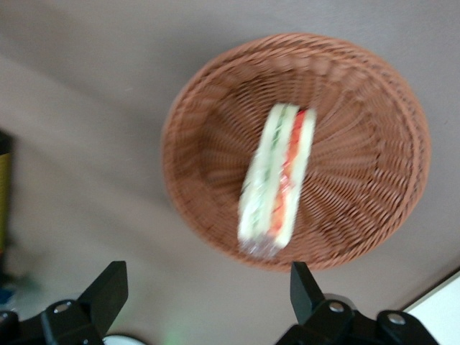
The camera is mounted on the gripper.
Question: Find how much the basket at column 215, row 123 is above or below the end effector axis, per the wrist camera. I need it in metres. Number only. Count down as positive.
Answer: -0.086

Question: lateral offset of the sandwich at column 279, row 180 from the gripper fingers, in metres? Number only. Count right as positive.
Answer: +0.060

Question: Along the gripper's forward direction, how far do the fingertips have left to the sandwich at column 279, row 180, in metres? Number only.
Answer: 0.121

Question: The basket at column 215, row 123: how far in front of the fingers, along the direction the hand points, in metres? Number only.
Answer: 0.198

